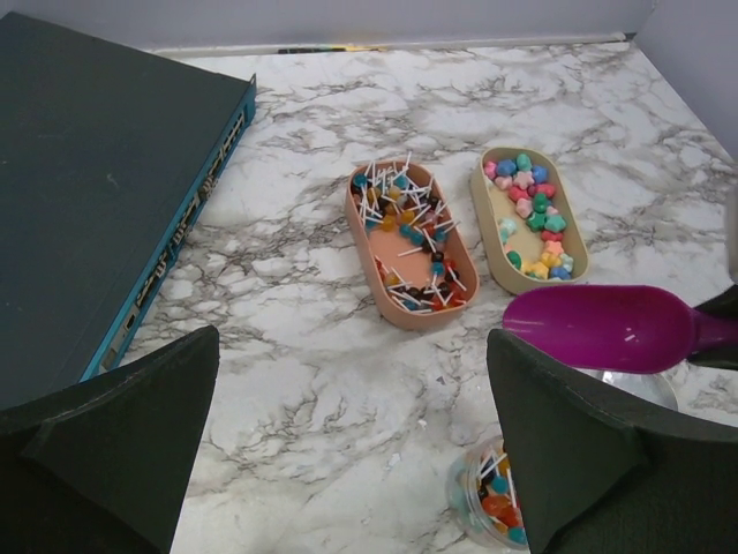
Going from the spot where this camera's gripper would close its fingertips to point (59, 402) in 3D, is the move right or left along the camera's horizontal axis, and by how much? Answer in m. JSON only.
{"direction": "left", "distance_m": 0.054}

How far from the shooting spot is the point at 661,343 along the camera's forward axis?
282mm

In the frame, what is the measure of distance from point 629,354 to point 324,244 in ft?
1.01

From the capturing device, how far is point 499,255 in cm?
47.8

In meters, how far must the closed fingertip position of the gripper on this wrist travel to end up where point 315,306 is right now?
0.31

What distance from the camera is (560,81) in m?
0.71

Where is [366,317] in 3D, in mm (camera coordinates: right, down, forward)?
(-7, 35, 456)

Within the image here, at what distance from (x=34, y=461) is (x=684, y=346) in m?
0.31

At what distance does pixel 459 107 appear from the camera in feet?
2.10

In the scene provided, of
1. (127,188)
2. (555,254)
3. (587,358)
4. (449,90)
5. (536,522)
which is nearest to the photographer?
(536,522)

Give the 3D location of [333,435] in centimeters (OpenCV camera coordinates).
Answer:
(-3.4, 13.4, 39.6)

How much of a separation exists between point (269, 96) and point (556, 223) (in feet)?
1.29

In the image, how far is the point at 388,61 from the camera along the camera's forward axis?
2.170 ft

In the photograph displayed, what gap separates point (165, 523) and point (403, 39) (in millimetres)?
740

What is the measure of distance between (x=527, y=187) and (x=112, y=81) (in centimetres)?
49.1

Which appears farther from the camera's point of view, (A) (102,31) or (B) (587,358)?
(A) (102,31)

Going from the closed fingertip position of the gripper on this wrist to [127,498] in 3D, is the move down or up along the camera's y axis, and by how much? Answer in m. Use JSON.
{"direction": "down", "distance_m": 0.026}

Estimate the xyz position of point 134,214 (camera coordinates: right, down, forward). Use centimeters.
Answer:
(-22.2, -6.4, 41.9)

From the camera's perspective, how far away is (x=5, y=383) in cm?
33.3

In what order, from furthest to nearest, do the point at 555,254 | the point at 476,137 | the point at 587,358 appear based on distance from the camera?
1. the point at 476,137
2. the point at 555,254
3. the point at 587,358

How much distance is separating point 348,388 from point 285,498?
0.347ft

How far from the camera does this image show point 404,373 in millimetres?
435

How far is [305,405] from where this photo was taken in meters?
0.40

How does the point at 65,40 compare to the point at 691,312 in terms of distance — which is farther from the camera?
the point at 65,40

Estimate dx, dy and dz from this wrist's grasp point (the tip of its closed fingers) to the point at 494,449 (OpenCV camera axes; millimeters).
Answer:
(107, 118, 221)

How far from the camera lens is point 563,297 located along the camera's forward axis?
12.69 inches
